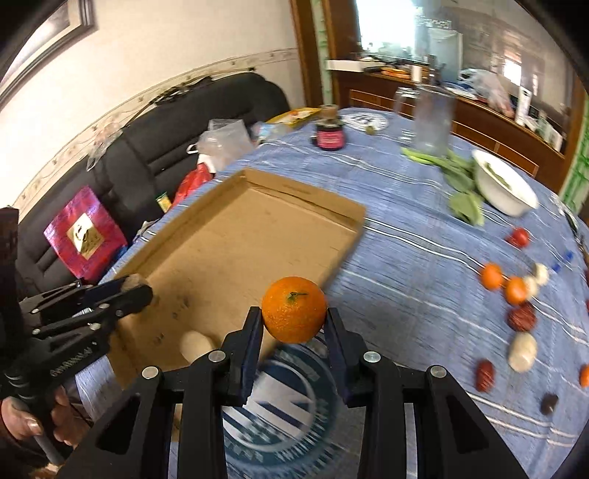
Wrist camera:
Q: quick one: does the orange @ 293,310 move right or left to get to the pale round fruit @ 195,345?
A: left
Q: relative to the camera, is the dark jar farther or closer than the orange @ 293,310?
A: farther
Q: Would the orange @ 293,310 be too wide for fingers opened to 0.01 m?
A: yep
